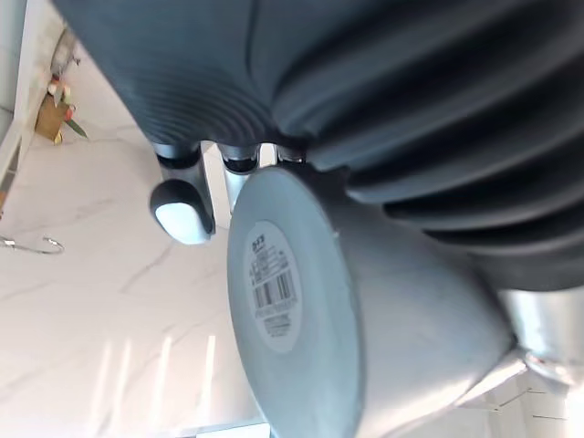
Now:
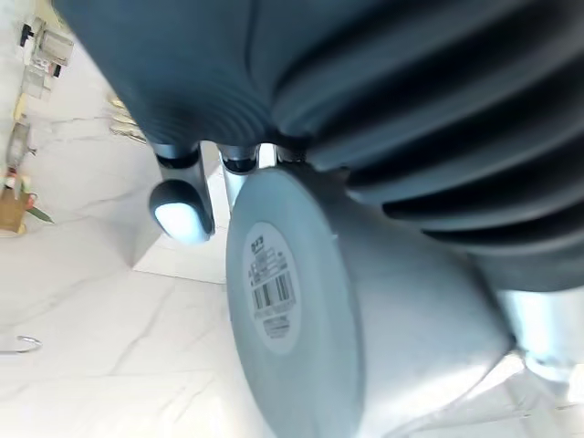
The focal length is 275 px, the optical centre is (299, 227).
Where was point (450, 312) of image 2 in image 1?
moved
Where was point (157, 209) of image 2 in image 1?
on the gripper
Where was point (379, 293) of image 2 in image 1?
moved
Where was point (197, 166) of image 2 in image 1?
on the gripper
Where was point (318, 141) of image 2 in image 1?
on the gripper
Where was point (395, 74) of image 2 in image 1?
on the gripper
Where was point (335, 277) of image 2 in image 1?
moved
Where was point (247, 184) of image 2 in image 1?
on the gripper
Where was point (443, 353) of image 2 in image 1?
moved
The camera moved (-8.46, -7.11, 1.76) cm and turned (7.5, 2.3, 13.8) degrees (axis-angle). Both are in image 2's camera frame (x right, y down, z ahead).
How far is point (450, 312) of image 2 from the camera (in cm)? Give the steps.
Same point in image 1: it moved, so can't triangulate
Estimated depth ≈ 6.9 cm
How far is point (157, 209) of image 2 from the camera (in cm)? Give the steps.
Same point in image 1: it moves with the camera, so can't triangulate
Estimated depth ≈ 10.8 cm
